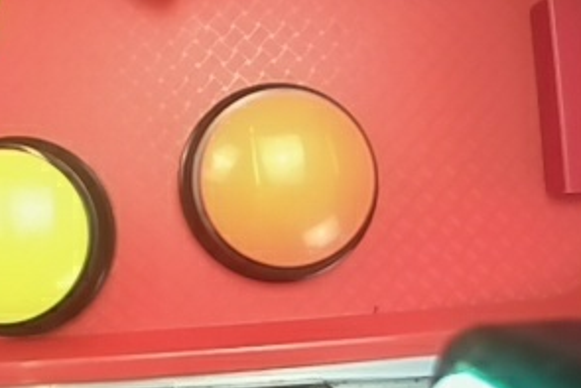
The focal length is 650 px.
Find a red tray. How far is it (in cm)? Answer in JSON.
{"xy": [193, 10], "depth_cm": 30.1}
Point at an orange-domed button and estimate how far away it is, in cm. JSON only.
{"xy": [280, 178], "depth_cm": 26.5}
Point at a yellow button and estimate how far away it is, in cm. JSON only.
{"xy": [8, 231], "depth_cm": 25.8}
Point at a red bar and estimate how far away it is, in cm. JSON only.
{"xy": [576, 95], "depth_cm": 28.9}
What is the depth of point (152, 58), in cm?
29.9
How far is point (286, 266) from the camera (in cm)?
27.1
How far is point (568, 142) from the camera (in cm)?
28.7
